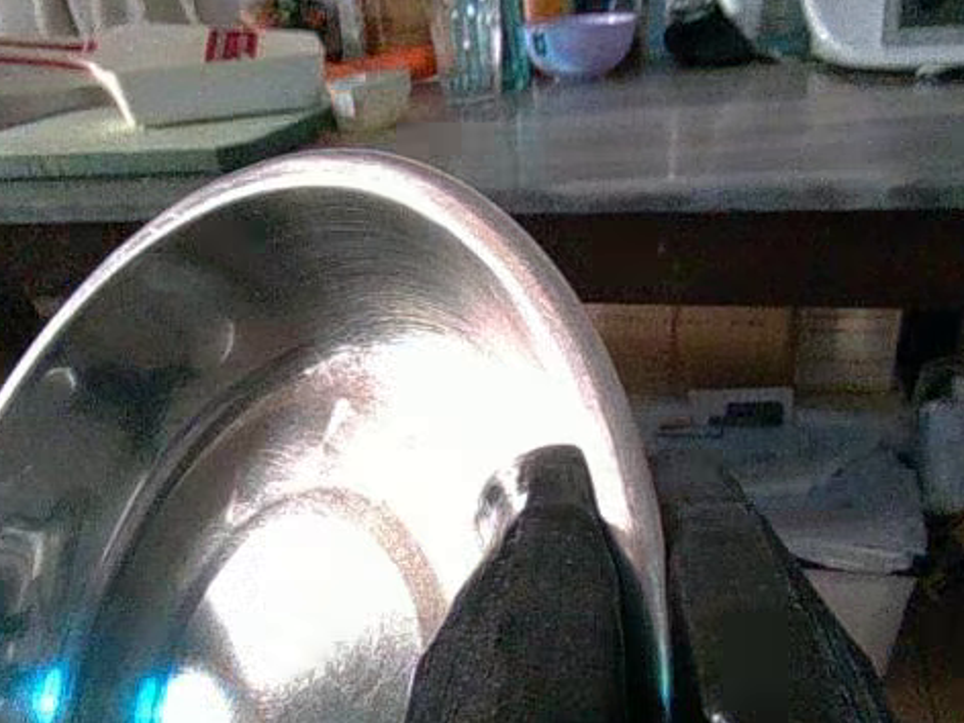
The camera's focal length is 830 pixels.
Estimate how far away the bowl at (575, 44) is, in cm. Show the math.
True size ≈ 11.9 cm
Edge pixels: (527, 44), (630, 44)
Size in pixels = 630 − 527 = 103 px
Depth = focal length × true size ÷ size in pixels = 830 × 11.9 ÷ 103 = 95.9 cm
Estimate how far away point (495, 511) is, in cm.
8.9
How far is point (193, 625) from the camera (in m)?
0.165
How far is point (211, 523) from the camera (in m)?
0.170
